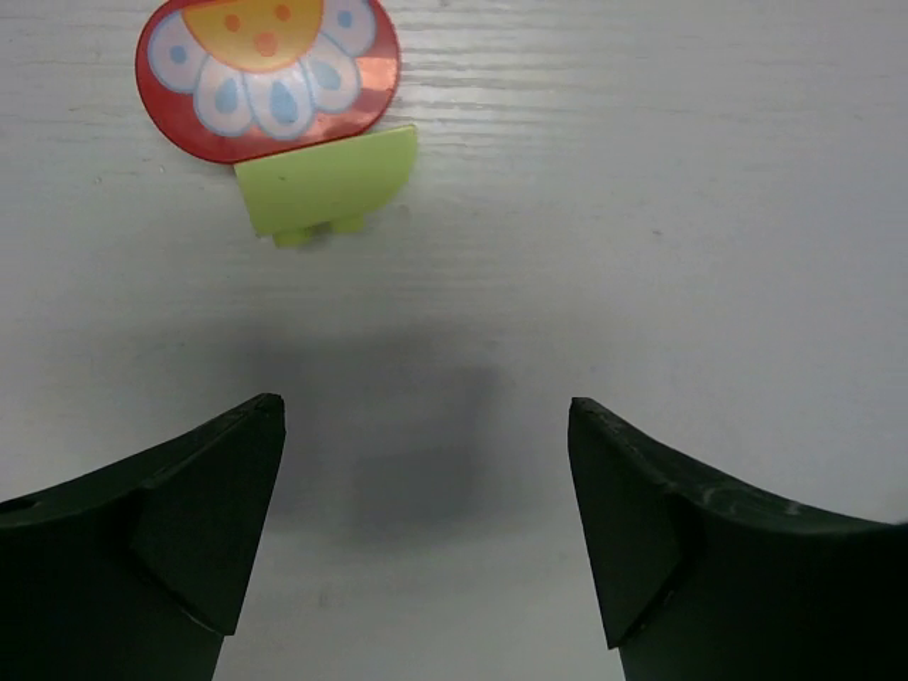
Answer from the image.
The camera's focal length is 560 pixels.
From the lens, the red disc at <264, 71> is about 13 centimeters away.
To be in line with the red disc at <264, 71>, the fingertips should slide 4 centimeters to the left.
